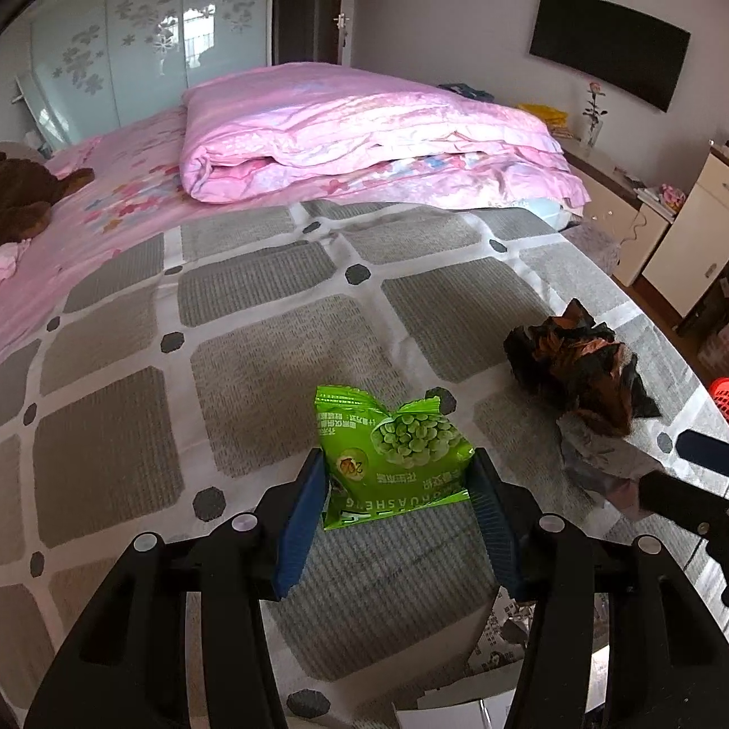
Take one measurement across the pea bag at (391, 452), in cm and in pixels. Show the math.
True span ~ 5.0 cm
Edges: (325, 457), (472, 446)
Span in pixels = sqrt((472 - 325)**2 + (457 - 446)**2) = 147 px
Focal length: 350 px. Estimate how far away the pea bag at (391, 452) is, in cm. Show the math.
Depth = focal length * true span / span in pixels = 350 * 5.0 / 147 = 11.9 cm
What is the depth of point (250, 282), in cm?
21.1
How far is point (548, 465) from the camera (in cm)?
16.3
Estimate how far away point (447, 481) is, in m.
0.114
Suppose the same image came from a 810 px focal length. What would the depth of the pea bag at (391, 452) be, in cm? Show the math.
Depth = focal length * true span / span in pixels = 810 * 5.0 / 147 = 27.6 cm
